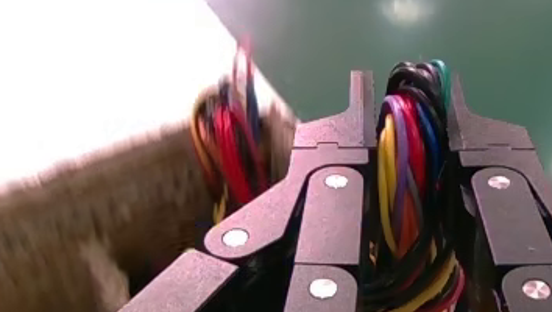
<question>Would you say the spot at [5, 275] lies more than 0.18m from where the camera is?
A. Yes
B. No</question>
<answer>A.</answer>
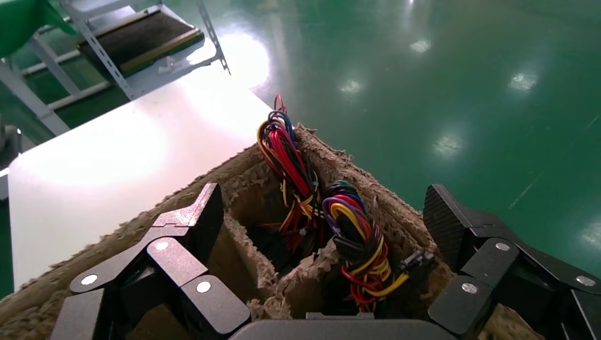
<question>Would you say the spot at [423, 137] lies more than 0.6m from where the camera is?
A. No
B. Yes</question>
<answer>B.</answer>
